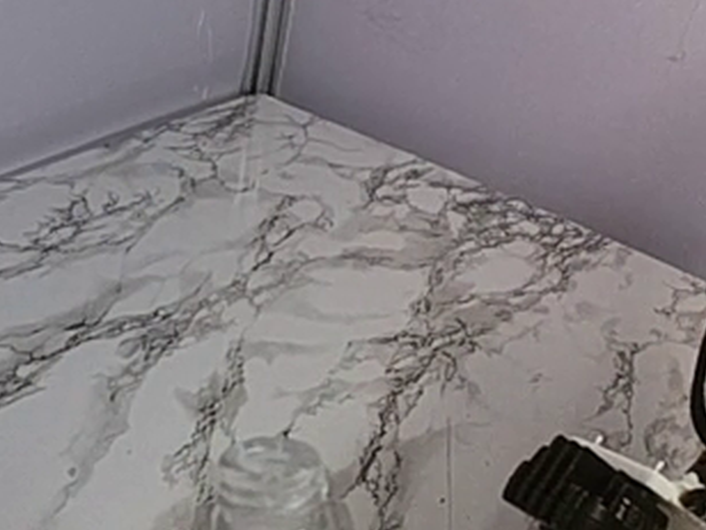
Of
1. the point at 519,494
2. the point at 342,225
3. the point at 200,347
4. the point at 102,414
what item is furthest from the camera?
the point at 342,225

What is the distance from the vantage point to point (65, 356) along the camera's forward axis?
0.445m

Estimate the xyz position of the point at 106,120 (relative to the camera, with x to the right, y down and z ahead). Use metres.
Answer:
(-0.239, -0.139, 0.714)

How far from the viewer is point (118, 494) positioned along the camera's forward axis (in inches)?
14.58

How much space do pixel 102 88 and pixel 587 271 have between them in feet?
1.578

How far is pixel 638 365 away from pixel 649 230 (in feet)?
0.812

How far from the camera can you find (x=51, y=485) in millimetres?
364

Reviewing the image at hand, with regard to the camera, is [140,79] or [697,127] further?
[140,79]

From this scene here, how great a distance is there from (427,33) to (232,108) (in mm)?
226

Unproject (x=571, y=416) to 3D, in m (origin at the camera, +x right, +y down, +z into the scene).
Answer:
(0.144, 0.100, 0.490)

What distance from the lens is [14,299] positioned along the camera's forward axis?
1.568 feet

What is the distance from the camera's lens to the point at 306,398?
18.16 inches

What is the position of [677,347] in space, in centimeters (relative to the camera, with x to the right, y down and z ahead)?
(25.7, 6.9, 57.8)

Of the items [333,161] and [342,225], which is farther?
[333,161]

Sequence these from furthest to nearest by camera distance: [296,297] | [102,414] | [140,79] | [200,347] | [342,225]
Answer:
1. [140,79]
2. [342,225]
3. [296,297]
4. [200,347]
5. [102,414]

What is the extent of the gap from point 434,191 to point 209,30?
0.996ft

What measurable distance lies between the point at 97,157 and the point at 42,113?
6.5 centimetres

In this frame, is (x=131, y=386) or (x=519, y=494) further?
(x=131, y=386)

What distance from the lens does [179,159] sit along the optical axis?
0.691 m

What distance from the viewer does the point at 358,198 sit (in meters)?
0.696

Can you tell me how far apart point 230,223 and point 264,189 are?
0.070m

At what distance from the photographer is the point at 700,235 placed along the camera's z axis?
2.382 feet

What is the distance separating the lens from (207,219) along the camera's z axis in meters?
0.612
